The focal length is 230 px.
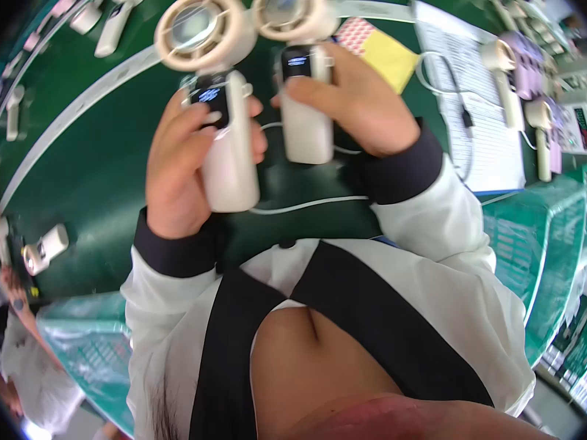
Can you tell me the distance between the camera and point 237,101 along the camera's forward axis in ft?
0.426

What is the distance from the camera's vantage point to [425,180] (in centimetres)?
16.9

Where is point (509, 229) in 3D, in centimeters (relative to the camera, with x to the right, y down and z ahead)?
(47.5, 1.8, 32.3)

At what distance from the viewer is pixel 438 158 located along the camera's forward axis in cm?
17.1

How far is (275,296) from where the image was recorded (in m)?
0.176

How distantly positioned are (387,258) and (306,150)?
125 millimetres

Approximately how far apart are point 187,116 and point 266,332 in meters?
0.172

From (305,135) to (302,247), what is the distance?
111 mm

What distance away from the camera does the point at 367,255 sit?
20.3 centimetres

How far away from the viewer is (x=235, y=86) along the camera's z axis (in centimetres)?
12.3

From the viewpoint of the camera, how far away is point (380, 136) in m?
0.144

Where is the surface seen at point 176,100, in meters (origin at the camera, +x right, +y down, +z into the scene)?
(-0.084, -0.085, 0.128)

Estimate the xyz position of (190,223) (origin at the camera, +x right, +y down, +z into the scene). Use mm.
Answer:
(-81, 2, 164)

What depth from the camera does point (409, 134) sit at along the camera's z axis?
14.7cm

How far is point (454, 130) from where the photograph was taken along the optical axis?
23.5cm

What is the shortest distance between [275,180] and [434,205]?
0.663 ft
